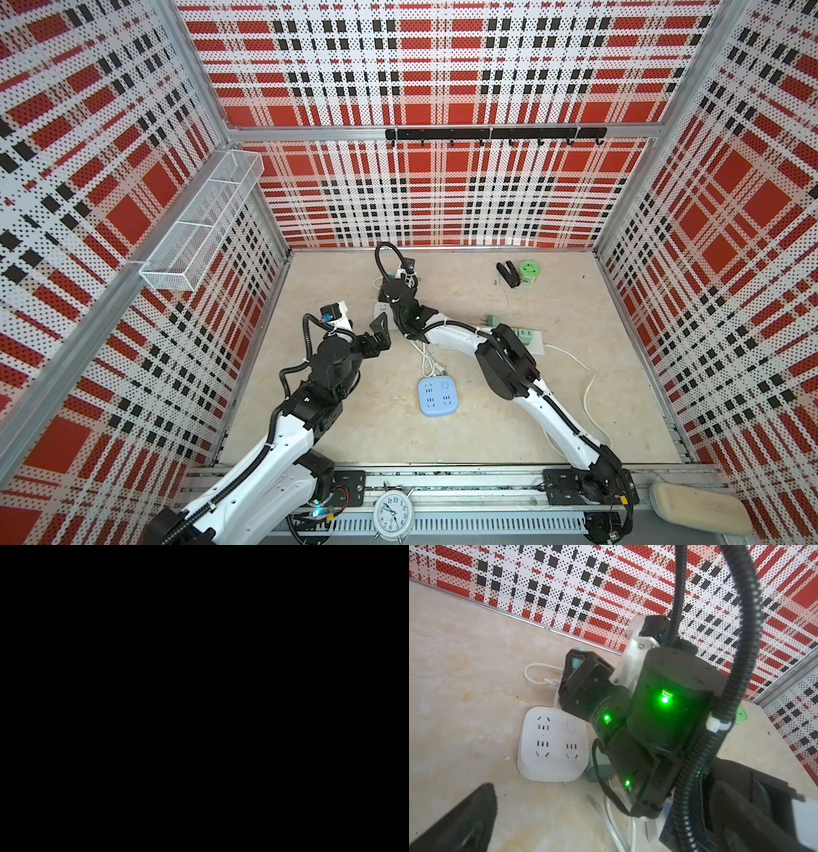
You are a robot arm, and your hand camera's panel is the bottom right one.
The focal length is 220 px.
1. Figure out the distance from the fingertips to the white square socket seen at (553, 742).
0.236 m
